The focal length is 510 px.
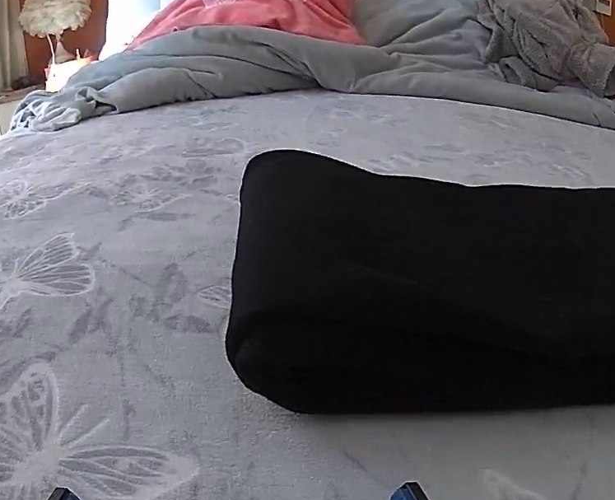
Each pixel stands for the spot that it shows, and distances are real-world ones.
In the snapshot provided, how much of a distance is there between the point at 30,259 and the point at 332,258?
25.3cm

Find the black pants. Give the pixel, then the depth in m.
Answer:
(467, 290), 0.222 m

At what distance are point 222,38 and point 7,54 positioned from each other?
144.9cm

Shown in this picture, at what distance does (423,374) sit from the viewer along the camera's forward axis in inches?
7.96

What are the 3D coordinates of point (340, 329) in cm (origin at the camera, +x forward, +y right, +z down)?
(19.2, 1.3, 3.0)

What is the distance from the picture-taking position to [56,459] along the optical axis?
0.180 meters

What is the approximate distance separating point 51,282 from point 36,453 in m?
0.160

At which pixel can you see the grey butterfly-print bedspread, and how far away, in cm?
(39, 389), 21.9 cm

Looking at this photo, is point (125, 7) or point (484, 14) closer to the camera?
point (484, 14)

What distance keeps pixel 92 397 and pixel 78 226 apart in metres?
0.225

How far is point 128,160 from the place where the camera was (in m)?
0.580

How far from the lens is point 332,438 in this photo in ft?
0.660

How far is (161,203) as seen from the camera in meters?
0.442

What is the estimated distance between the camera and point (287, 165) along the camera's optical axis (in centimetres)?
34.5

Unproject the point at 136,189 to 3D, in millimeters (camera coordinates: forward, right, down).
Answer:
(480, -164, -63)

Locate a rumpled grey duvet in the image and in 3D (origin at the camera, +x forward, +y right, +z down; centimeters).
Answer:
[319, 67], at (105.2, 3.3, -39.3)

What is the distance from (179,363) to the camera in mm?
241

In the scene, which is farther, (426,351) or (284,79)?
(284,79)

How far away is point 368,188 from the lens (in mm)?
323

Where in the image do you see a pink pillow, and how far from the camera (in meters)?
(261,2), 1.164 meters

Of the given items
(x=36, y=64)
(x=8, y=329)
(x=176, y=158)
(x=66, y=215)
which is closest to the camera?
(x=8, y=329)
